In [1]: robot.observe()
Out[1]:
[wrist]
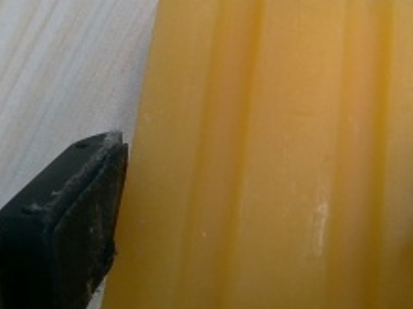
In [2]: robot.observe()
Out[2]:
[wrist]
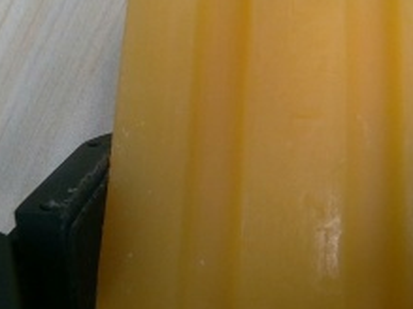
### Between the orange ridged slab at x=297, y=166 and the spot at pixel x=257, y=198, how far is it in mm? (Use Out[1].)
10 mm.

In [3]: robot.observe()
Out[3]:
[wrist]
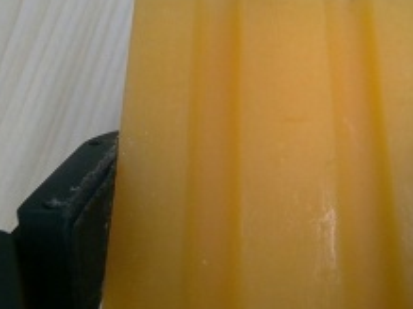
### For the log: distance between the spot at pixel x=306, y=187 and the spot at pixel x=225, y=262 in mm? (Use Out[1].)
20 mm.

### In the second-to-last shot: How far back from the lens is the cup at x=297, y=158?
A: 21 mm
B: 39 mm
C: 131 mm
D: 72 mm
D

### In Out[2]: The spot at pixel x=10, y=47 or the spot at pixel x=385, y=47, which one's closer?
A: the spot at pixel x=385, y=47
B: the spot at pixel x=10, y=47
A

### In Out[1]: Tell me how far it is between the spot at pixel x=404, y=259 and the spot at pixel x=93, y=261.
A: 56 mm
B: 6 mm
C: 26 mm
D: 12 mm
A

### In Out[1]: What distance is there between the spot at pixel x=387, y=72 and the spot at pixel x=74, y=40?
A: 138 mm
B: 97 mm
B

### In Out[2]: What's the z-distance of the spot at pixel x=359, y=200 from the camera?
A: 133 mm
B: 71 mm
B

